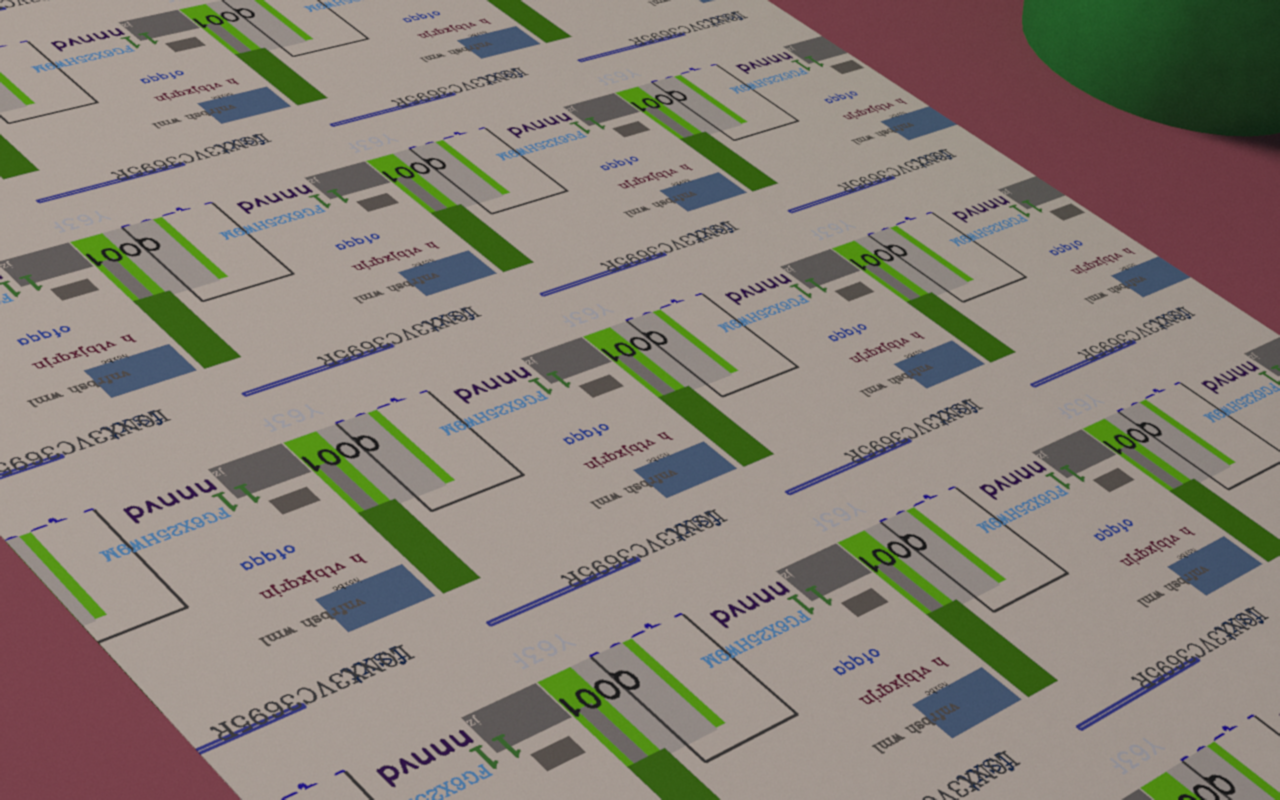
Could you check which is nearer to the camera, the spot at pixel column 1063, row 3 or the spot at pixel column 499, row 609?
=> spot at pixel column 499, row 609
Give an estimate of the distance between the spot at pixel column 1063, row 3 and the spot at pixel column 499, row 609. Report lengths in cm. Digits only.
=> 20.9
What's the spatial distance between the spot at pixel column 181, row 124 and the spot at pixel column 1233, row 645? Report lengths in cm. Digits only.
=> 18.9
